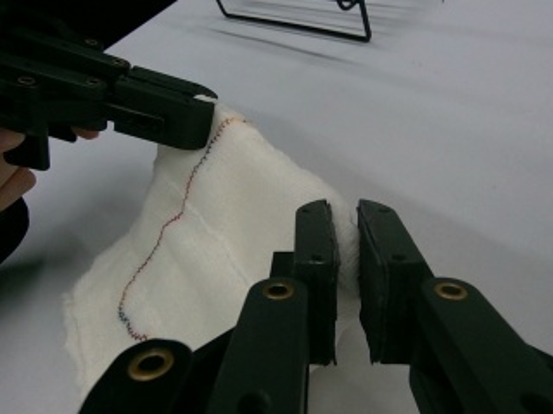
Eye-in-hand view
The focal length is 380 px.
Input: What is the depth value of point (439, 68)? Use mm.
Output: ~235 mm
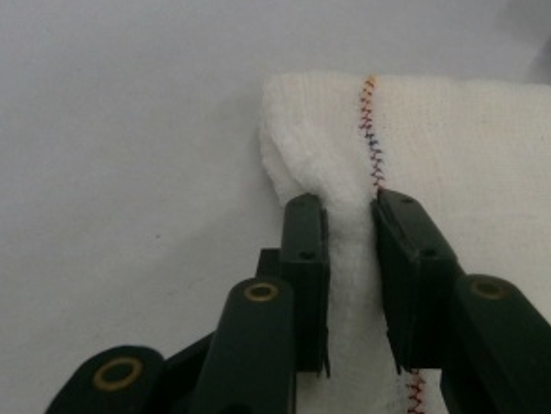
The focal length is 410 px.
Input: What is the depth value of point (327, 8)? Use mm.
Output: ~152 mm
